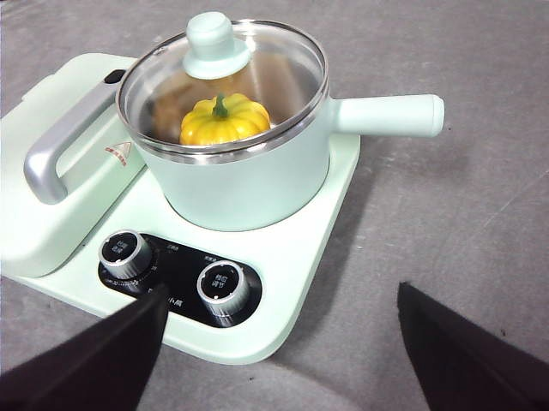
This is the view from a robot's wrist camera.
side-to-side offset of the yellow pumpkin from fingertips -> 1.9 in left, more or less.
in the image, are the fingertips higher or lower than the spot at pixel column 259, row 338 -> The fingertips are higher in the image.
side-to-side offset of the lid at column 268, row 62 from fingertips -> 0.4 in left, more or less.
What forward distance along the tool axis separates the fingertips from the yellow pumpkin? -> About 8.4 in along the axis.
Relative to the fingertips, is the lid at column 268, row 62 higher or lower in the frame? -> In the frame, the lid at column 268, row 62 appears higher than the fingertips.
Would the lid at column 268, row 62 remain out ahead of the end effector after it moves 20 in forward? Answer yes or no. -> no
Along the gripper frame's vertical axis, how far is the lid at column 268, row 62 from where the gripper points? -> The lid at column 268, row 62 is 2.6 in up.
